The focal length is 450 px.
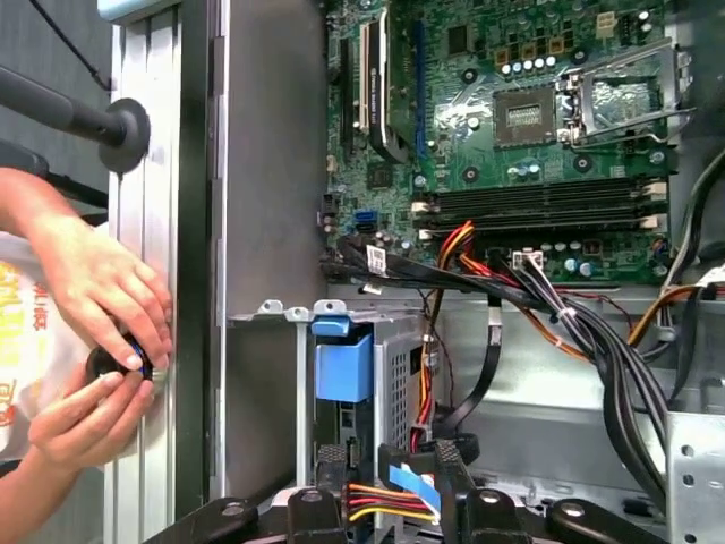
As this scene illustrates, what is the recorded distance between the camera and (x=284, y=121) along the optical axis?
31.9 centimetres

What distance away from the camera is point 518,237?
30.9cm

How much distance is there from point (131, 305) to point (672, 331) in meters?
0.44

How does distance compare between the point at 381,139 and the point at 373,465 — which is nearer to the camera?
the point at 373,465

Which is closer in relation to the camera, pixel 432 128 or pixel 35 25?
pixel 432 128

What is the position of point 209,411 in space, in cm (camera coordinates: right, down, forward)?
(-7.7, 6.8, 22.7)

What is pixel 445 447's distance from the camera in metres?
0.15

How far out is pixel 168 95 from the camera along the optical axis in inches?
18.78

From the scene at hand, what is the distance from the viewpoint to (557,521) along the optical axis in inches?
3.98

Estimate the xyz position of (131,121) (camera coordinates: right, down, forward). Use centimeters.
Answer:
(-25.0, -17.0, 48.9)

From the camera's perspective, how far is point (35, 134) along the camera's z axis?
1.96 meters

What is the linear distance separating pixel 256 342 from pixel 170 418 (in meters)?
0.25

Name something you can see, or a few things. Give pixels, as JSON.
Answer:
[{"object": "blue flat cable", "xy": [414, 485]}]

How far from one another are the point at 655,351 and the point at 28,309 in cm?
71.9

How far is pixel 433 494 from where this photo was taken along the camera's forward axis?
14.3 centimetres

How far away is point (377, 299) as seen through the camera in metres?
0.37

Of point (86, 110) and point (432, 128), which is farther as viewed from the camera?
point (86, 110)

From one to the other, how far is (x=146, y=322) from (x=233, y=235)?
0.779 ft
